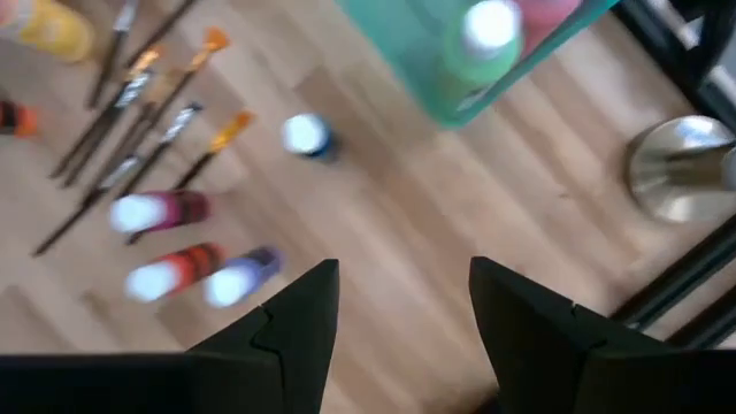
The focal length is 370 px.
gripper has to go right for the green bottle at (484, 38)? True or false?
true
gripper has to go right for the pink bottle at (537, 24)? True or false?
true
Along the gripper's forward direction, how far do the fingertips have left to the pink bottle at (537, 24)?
0.157m
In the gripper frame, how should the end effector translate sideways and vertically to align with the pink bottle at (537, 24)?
0.089m to the right and 0.081m up
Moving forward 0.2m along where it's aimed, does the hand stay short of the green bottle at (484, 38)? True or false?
false
